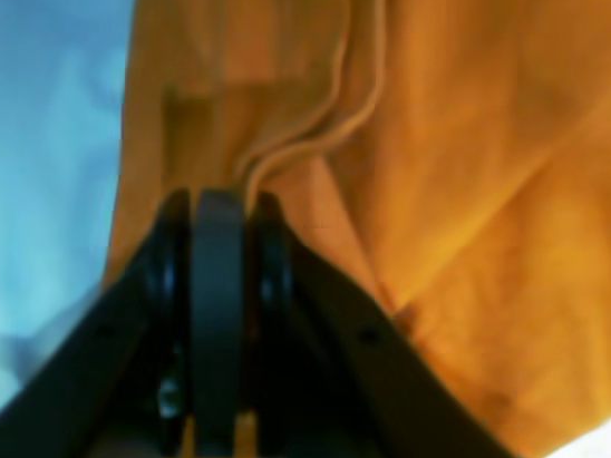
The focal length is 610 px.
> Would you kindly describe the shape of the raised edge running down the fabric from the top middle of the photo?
A long, curved strip
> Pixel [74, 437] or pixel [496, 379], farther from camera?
pixel [496, 379]
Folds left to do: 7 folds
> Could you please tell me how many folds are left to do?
7 folds
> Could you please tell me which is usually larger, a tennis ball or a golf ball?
A tennis ball
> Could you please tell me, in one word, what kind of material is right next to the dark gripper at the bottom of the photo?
Fabric
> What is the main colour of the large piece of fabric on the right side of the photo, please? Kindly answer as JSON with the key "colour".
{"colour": "orange"}
